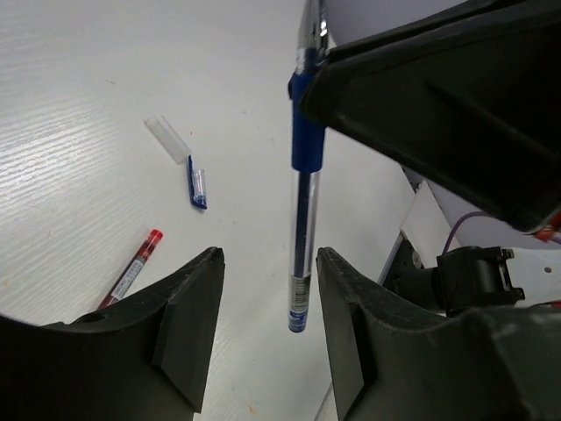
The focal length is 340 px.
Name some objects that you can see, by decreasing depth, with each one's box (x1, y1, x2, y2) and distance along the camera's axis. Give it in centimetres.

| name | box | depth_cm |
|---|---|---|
| clear plastic tube | [145, 116, 191, 164] | 29.4 |
| red marker | [97, 230, 163, 310] | 24.5 |
| clear plastic tube | [288, 171, 320, 332] | 11.4 |

